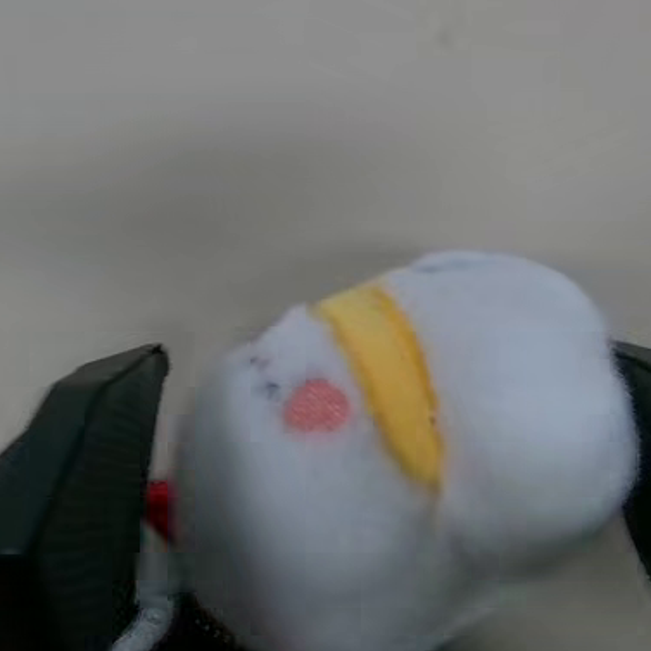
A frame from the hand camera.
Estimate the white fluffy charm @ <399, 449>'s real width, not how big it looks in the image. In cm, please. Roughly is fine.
roughly 4 cm
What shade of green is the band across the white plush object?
The band isn't green; it's yellow.
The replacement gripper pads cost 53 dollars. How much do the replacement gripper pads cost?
The replacement gripper pads cost 53 dollars.
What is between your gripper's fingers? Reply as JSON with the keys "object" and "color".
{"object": "plush toy", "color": "white"}
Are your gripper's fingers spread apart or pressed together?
They are spread apart, with a soft object between them.
